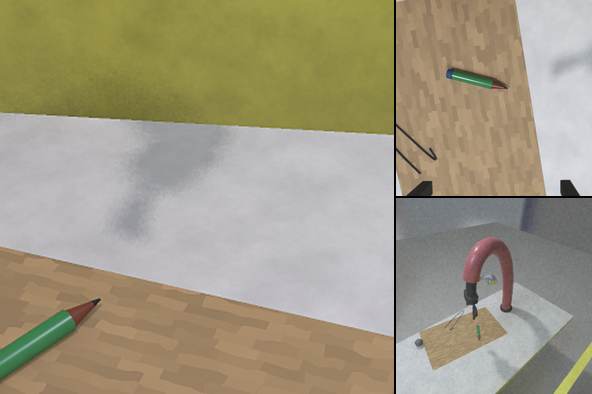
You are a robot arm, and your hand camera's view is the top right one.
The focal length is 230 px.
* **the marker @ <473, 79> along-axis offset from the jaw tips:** 25 centimetres.
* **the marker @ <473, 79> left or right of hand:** Left.
